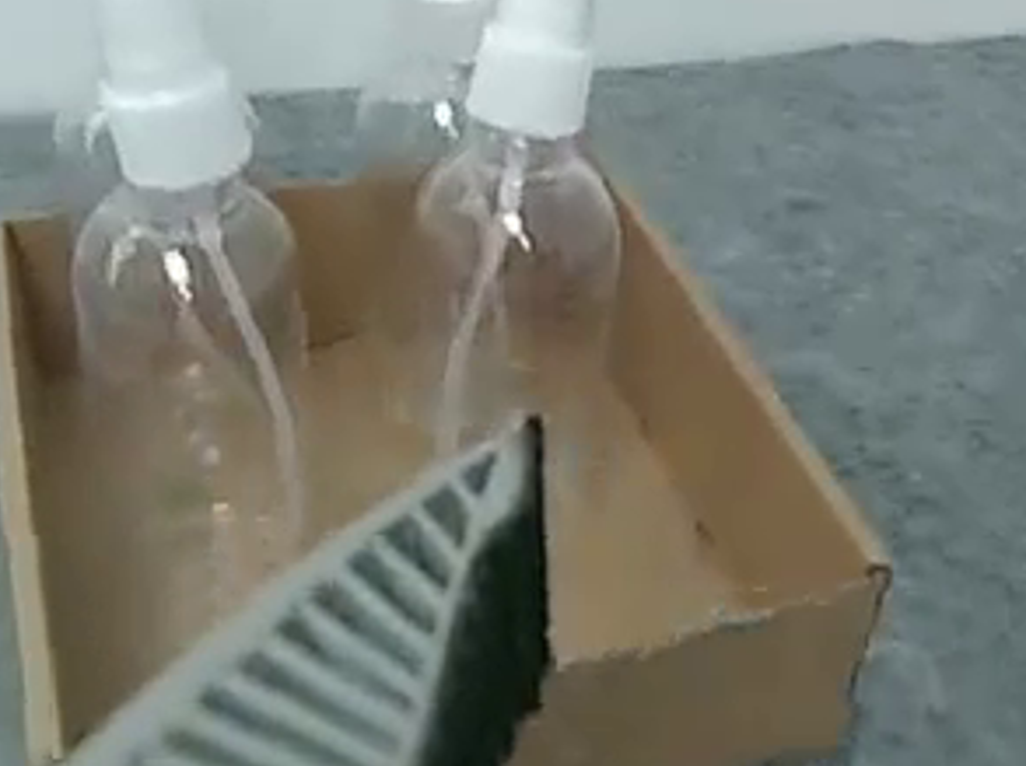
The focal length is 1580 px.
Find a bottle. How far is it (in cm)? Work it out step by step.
Pixel: (183, 260)
Edge pixels: (74, 299), (297, 279)
Apparent size = sqrt((297 - 74)**2 + (299 - 279)**2) = 224 px
Real size ~ 4.6 cm
Distance from the camera = focal length * real size / apparent size = 1580 * 4.6 / 224 = 32.4 cm
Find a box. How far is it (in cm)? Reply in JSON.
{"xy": [719, 575], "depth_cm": 39.7}
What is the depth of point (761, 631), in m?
0.312
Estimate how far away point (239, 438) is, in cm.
35.7
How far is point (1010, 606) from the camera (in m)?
0.384
